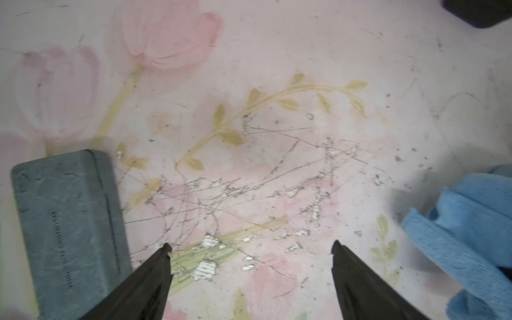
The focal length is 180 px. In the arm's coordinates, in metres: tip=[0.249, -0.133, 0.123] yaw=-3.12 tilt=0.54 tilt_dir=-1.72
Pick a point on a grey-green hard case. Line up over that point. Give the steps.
Grey-green hard case: at (69, 235)
Where the gripper would land: (242, 209)
Error right in the picture ≈ -0.156 m
Error up in the picture ≈ -0.012 m
Picture right, in the arm's axes = (cos(yaw), sin(yaw)) = (cos(-3.12), sin(-3.12)) = (-1.000, -0.022)
Picture up, in the arm's axes = (-sin(yaw), cos(yaw)) = (0.022, -1.000)
Move = error right × picture right + error up × picture up = -0.156 × (-1.000, -0.022) + (-0.012) × (0.022, -1.000) = (0.156, 0.015) m
Goal = tip + move = (0.249, -0.133) + (0.156, 0.015) = (0.405, -0.118) m
Length of the move = √(0.156² + 0.015²) = 0.157 m
Lined up before moving (within 0.02 m)? 0.157 ≥ 0.02, so no
